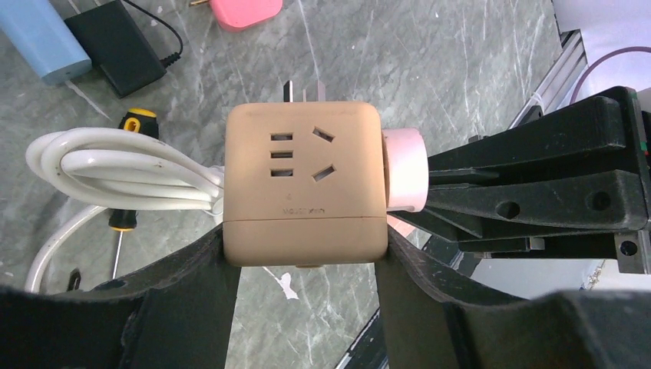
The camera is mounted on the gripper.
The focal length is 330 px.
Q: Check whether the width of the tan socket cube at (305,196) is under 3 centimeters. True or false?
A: False
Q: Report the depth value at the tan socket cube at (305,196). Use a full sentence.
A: The tan socket cube at (305,196) appears at a camera distance of 11.0 centimeters.
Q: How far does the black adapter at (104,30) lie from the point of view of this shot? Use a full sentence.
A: Measured from the camera, the black adapter at (104,30) is 20.0 centimeters away.
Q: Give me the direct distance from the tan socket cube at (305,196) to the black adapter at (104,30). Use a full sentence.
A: The direct distance between the tan socket cube at (305,196) and the black adapter at (104,30) works out to 18.5 centimeters.
